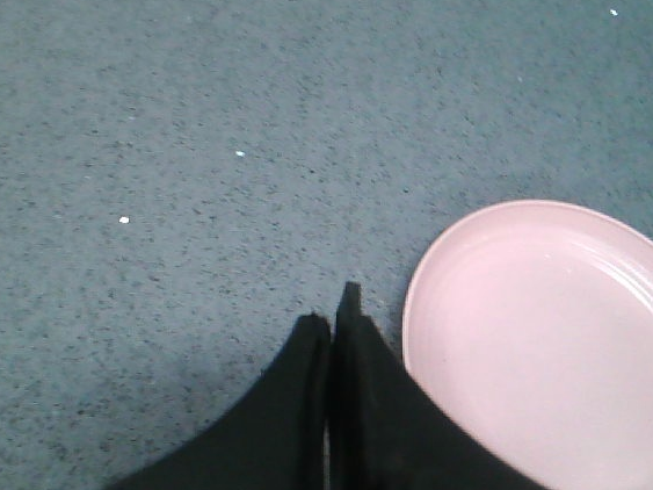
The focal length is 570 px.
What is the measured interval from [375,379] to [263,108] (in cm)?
33.2

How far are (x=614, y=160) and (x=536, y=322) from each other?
0.155 meters

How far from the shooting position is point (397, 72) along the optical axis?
428 mm

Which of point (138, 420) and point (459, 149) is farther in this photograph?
point (459, 149)

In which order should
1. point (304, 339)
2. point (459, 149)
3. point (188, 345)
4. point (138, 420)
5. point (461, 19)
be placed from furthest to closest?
point (461, 19)
point (459, 149)
point (188, 345)
point (138, 420)
point (304, 339)

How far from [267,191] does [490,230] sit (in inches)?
5.62

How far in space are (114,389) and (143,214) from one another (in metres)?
0.105

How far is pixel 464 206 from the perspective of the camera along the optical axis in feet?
1.241

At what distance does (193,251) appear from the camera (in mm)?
341

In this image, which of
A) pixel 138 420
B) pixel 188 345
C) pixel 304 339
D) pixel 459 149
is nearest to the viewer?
pixel 304 339

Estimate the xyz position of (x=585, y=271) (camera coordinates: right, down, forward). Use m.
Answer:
(0.163, 0.016, 0.356)

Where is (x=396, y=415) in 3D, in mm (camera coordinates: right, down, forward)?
(10, 24, 80)

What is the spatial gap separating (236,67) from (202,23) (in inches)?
1.94

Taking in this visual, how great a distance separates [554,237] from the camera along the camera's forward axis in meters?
0.358

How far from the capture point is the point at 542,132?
417 millimetres

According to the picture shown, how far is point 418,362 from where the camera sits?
308 mm

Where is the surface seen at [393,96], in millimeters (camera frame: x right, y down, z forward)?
(50, -110, 417)

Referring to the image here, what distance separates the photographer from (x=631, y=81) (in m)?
0.453

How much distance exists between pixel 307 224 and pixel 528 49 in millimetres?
249

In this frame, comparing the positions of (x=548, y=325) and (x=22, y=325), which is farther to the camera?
(x=548, y=325)

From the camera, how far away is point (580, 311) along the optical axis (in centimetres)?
34.6

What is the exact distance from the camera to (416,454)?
0.070 metres

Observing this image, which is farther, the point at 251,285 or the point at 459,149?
the point at 459,149
